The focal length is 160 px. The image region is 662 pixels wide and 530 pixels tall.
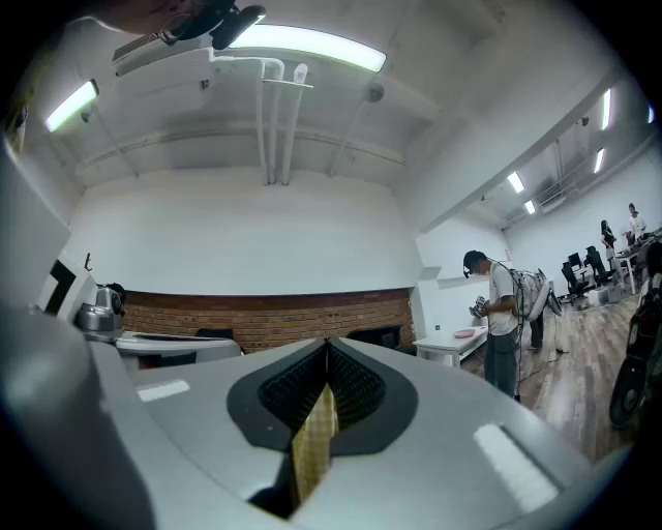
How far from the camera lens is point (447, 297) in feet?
7.216

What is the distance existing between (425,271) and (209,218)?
2635 mm

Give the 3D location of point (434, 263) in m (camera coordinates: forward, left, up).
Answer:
(1.849, -1.392, -0.016)

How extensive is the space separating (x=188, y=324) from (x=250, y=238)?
1092mm

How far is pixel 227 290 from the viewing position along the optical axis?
1.285m

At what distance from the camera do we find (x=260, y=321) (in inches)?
55.57

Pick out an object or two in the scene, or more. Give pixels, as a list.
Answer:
- shirt (313, 445)
- standing person (503, 322)

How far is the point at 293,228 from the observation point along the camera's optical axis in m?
1.669

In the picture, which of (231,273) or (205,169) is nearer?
(231,273)

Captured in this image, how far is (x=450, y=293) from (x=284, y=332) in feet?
8.610

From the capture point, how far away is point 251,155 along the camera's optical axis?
1.640 m

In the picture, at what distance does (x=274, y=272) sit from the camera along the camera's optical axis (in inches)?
57.71

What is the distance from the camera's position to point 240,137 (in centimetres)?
136.9

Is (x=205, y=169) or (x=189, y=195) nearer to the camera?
(x=189, y=195)

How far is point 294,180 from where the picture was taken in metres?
1.887

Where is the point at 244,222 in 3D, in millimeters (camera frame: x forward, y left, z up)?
(1528, 914, 431)

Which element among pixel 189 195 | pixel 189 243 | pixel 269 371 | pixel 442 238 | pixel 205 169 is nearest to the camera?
pixel 269 371

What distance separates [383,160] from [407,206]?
29.36 inches
